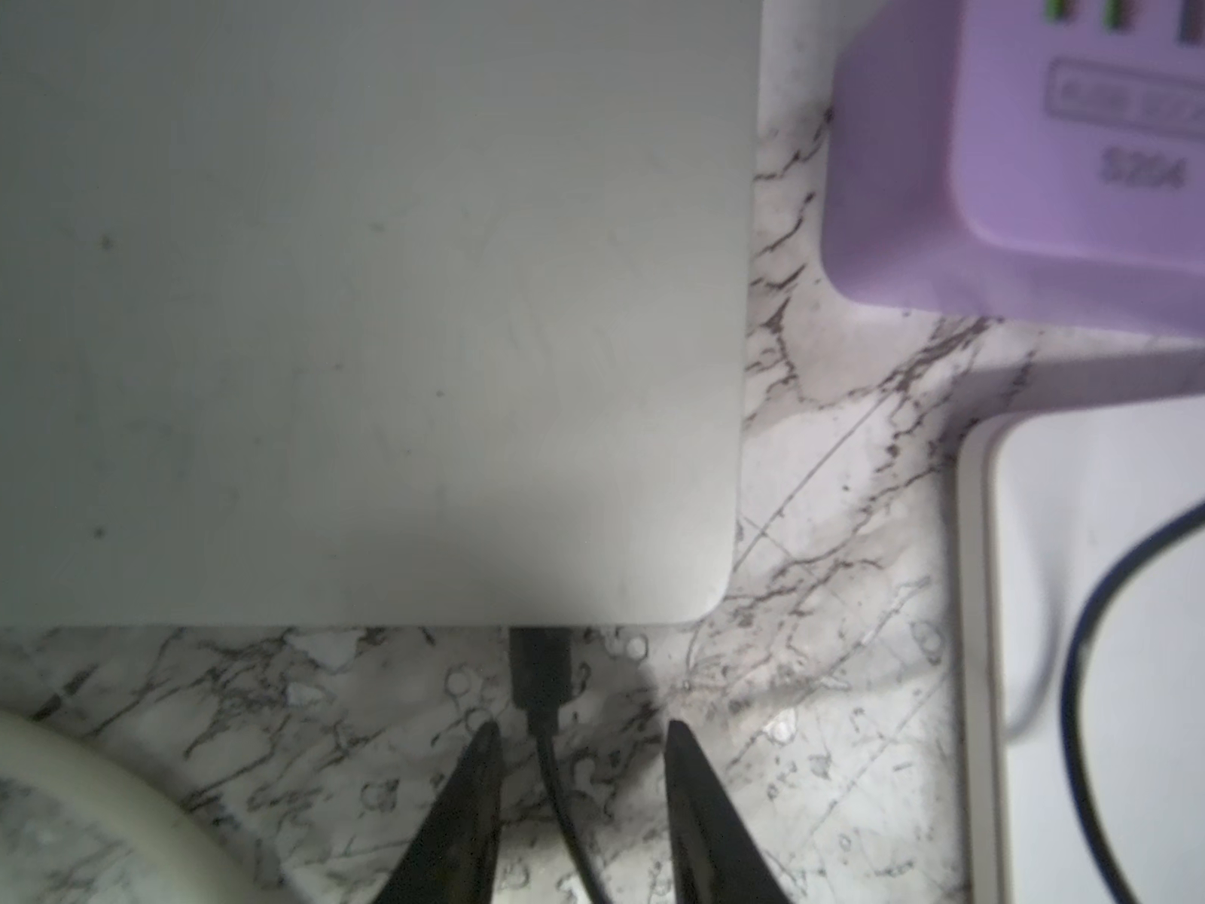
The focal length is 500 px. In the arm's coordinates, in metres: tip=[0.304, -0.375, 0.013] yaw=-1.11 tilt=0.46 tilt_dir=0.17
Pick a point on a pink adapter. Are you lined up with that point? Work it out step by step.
Pink adapter: at (1056, 148)
Where the gripper would land: (570, 744)
Offset right in the image ≈ 0.064 m
Offset up in the image ≈ 0.090 m
Image right, in the arm's axes = (cos(yaw), sin(yaw)) = (cos(-1.11), sin(-1.11)) = (0.445, -0.896)
Image up, in the arm's axes = (-sin(yaw), cos(yaw)) = (0.896, 0.445)
Move = offset right × image right + offset up × image up = 0.064 × (0.445, -0.896) + 0.090 × (0.896, 0.445) = (0.109, -0.017) m
New position = tip + move = (0.304, -0.375) + (0.109, -0.017) = (0.413, -0.392) m
Distance to move = √(0.109² + (-0.017)²) = 0.110 m
Lined up (within 0.02 m)? 0.110 ≥ 0.02, so no
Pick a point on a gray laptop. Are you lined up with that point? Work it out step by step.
Gray laptop: at (288, 287)
Where the gripper would land: (570, 744)
Offset right in the image ≈ -0.044 m
Offset up in the image ≈ 0.075 m
Image right, in the arm's axes = (cos(yaw), sin(yaw)) = (cos(-1.11), sin(-1.11)) = (0.445, -0.896)
Image up, in the arm's axes = (-sin(yaw), cos(yaw)) = (0.896, 0.445)
Move = offset right × image right + offset up × image up = -0.044 × (0.445, -0.896) + 0.075 × (0.896, 0.445) = (0.048, 0.073) m
New position = tip + move = (0.304, -0.375) + (0.048, 0.073) = (0.352, -0.302) m
Distance to move = √(0.048² + 0.073²) = 0.087 m
Lined up (within 0.02 m)? 0.087 ≥ 0.02, so no
